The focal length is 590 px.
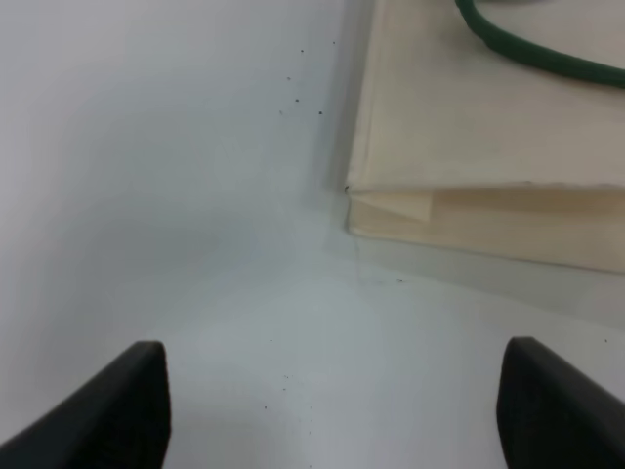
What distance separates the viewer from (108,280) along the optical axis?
41.6cm

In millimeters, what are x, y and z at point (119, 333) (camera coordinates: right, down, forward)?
(-127, 68, 395)

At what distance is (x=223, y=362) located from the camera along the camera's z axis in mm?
383

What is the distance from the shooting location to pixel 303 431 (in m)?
0.358

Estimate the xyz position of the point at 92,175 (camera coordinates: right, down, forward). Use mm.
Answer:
(-171, -44, 467)

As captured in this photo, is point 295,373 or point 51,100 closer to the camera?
point 295,373

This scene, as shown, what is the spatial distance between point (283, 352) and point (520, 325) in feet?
0.516

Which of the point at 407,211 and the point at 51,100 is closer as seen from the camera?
the point at 407,211

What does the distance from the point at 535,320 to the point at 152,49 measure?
400 millimetres

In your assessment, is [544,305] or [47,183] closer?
[544,305]

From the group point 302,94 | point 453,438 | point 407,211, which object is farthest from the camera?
point 302,94

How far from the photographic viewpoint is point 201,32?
0.559 metres

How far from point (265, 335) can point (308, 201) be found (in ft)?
0.367

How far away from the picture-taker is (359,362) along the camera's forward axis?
0.382 metres

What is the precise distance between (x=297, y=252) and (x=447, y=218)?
0.360 ft

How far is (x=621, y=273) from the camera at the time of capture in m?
0.415

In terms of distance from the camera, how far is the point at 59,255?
0.428 metres

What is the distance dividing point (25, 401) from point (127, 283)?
0.095 meters

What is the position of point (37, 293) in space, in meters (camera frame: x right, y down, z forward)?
(-0.188, 0.043, 0.411)

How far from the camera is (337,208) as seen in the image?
447 mm

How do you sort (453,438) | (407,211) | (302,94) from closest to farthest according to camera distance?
(453,438)
(407,211)
(302,94)

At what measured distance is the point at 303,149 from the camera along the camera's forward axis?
47.8 centimetres

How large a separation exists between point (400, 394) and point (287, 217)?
0.152 m
